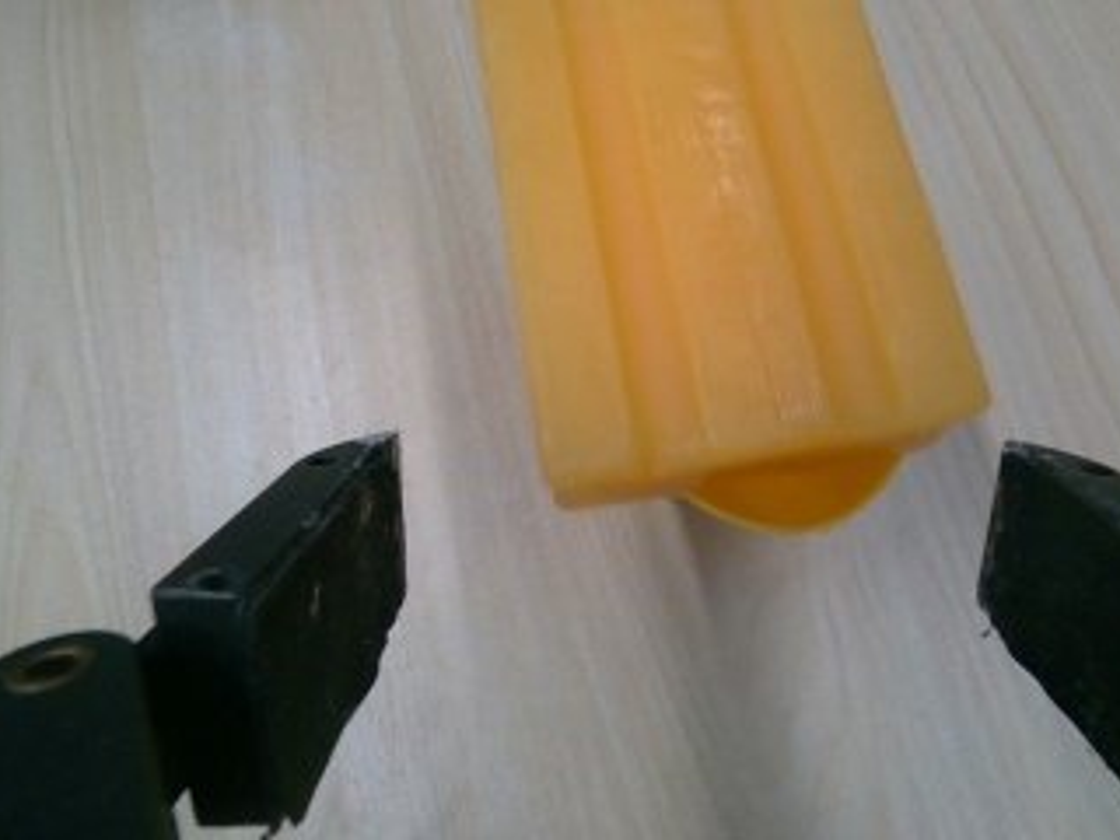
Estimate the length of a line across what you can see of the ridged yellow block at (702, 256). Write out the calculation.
Real size ~ 7.0 cm
Edge pixels: (517, 282), (933, 224)
Size in the image = sqrt((933 - 517)**2 + (282 - 224)**2) = 420 px
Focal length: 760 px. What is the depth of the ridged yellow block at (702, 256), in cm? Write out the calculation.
Distance from the camera = focal length * real size / size in the image = 760 * 7.0 / 420 = 12.7 cm
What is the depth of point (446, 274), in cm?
22.2
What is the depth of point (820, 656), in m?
0.19
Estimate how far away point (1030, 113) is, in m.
0.23
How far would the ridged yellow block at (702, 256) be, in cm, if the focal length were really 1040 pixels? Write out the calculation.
Distance from the camera = focal length * real size / size in the image = 1040 * 7.0 / 420 = 17.3 cm
